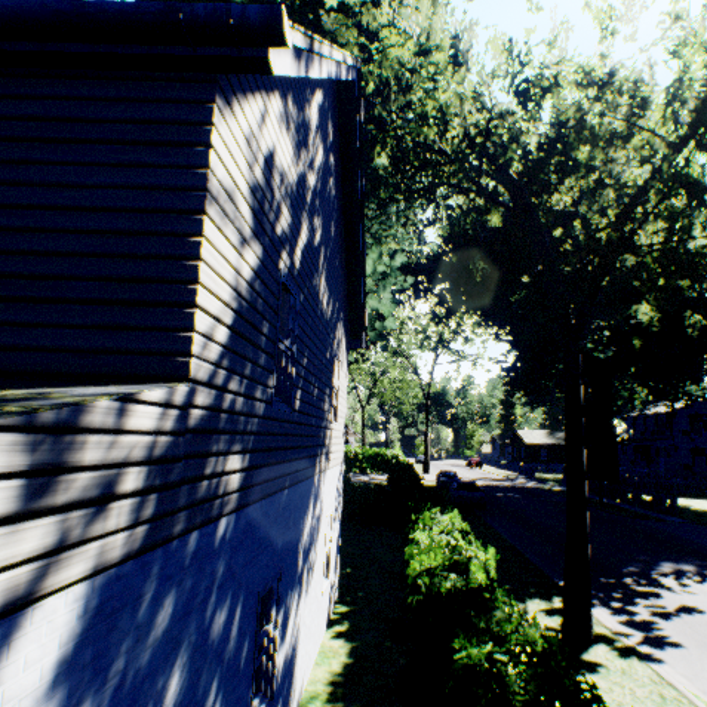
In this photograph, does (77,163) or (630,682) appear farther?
(630,682)

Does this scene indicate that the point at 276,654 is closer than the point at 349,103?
Yes

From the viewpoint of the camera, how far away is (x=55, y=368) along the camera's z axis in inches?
130

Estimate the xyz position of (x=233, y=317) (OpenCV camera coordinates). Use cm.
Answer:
(-97, -28, 402)

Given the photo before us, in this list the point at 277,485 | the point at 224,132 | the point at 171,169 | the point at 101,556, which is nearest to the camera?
the point at 101,556

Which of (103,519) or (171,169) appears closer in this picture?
(103,519)

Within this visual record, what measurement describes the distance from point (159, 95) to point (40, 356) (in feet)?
6.60

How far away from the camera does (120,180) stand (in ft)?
11.6

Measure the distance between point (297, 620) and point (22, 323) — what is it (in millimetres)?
5695

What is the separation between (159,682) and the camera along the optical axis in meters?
2.85

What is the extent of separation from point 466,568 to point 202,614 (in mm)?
5666

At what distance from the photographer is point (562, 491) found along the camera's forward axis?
4089cm

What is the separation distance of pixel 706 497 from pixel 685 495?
1.61 meters

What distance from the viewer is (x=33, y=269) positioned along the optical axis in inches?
136

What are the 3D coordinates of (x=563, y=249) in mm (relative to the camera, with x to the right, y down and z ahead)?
(4576, -2224, 10012)

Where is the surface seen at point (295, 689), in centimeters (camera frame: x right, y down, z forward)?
(-85, 509, 701)

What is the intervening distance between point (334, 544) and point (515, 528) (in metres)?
14.9

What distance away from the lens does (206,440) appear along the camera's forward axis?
3511 millimetres

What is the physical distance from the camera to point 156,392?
2.78 meters

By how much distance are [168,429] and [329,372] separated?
687cm

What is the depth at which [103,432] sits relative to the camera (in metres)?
2.30

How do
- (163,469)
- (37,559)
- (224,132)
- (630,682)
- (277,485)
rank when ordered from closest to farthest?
(37,559), (163,469), (224,132), (277,485), (630,682)

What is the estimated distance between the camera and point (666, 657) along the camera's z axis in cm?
887
